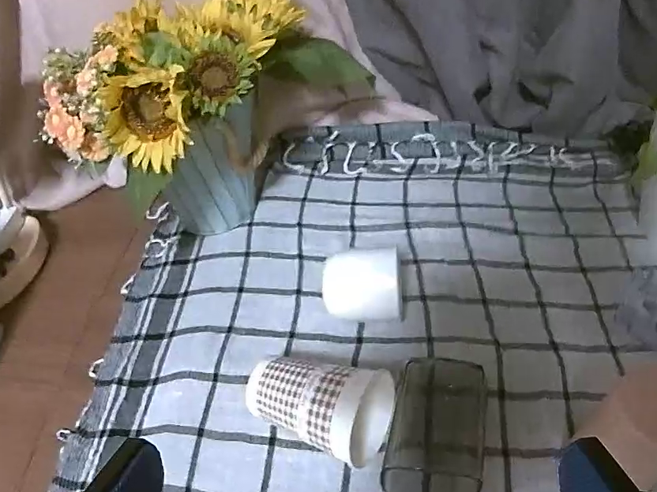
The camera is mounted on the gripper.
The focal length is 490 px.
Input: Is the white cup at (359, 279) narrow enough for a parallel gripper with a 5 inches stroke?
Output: yes
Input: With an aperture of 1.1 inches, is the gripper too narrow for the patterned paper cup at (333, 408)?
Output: yes
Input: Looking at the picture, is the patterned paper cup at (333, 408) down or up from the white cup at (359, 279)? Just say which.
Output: down
